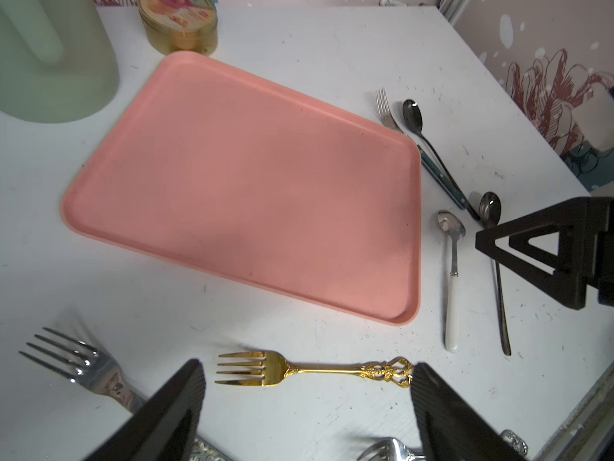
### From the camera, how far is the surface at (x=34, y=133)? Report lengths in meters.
Approximately 0.275 m.

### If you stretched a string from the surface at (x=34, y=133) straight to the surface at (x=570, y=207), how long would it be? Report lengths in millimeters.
Approximately 490 mm.

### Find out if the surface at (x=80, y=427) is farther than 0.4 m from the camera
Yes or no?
No.

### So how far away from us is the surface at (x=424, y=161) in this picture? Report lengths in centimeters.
Approximately 39.7 cm.

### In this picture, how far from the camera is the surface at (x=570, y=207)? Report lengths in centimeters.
Approximately 17.8 cm.

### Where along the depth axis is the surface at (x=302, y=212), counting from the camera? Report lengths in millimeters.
Approximately 314 mm.

